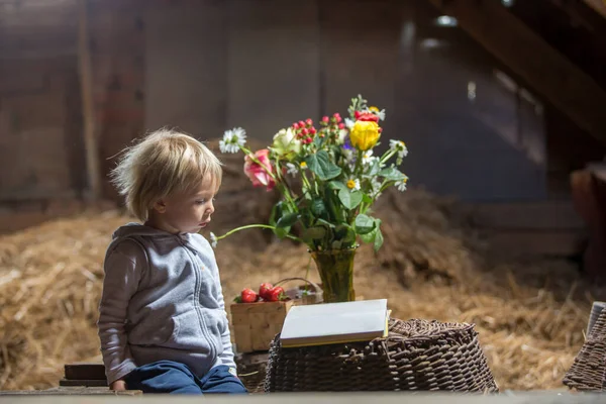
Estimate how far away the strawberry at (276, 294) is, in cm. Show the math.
Edges: (267, 293), (283, 293)
Real span ≈ 4.4 cm
Span in the image = 283 - 267 = 16 px
Focal length ≈ 770 px
Distance from the camera = focal length * real span / span in the image = 770 * 4.4 / 16 = 211.8 cm
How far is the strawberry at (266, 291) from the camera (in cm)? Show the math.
Edges: (268, 282), (262, 299)
Real span ≈ 4.6 cm
Span in the image = sqrt((268 - 262)^2 + (299 - 282)^2) = 18 px
Distance from the camera = focal length * real span / span in the image = 770 * 4.6 / 18 = 196.8 cm
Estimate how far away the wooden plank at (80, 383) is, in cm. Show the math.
Edges: (59, 382), (106, 383)
Real span ≈ 11.9 cm
Span in the image = sqrt((106 - 59)^2 + (383 - 382)^2) = 47 px
Distance from the camera = focal length * real span / span in the image = 770 * 11.9 / 47 = 195.0 cm
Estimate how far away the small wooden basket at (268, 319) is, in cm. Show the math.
Edges: (236, 352), (315, 283)
Real span ≈ 27.5 cm
Span in the image = sqrt((315 - 236)^2 + (352 - 283)^2) = 105 px
Distance from the camera = focal length * real span / span in the image = 770 * 27.5 / 105 = 201.7 cm
